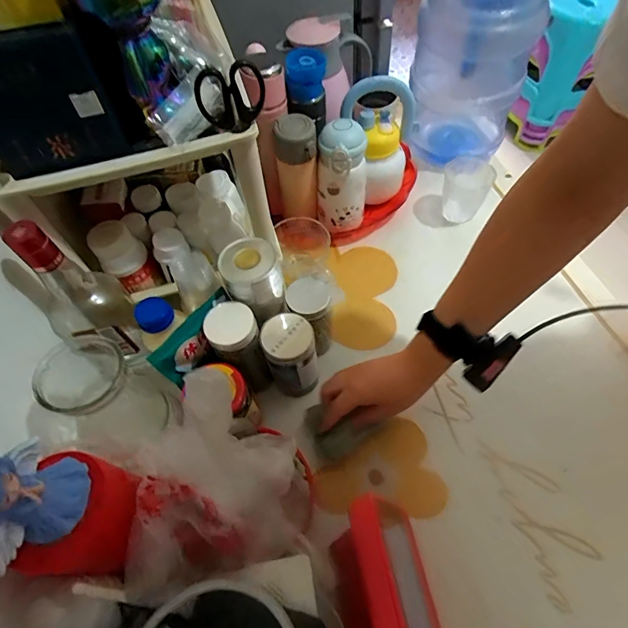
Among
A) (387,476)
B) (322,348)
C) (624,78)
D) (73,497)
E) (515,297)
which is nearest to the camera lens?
(624,78)

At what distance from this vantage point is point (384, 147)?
0.65 metres

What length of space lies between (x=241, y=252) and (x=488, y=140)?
1.840 feet

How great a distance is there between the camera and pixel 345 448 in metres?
0.49

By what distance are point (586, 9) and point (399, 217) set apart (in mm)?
1169

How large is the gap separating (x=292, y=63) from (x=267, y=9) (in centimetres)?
32.7

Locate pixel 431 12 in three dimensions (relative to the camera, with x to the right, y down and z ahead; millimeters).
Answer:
(183, -470, 615)

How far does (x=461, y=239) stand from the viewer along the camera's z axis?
27.28 inches

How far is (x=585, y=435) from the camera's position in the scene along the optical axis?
1.735 ft

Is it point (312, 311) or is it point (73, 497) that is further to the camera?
point (312, 311)

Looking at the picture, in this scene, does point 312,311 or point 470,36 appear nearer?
point 312,311

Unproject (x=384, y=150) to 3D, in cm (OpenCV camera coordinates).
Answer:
(11.7, -27.1, 65.5)

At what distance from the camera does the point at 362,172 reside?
0.61m

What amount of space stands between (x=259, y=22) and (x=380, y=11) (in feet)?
0.82

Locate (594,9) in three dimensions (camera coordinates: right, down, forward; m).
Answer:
(0.888, -0.966, 1.250)

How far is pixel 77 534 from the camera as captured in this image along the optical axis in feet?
0.98

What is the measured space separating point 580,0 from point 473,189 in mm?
1119

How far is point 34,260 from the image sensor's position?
377 mm

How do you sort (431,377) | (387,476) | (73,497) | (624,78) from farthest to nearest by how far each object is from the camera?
(387,476) > (431,377) > (73,497) > (624,78)

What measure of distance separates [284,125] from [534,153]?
1218 mm

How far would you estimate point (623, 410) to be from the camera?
0.54m

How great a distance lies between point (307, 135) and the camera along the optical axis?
1.852 ft

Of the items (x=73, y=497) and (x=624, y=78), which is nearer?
(x=624, y=78)
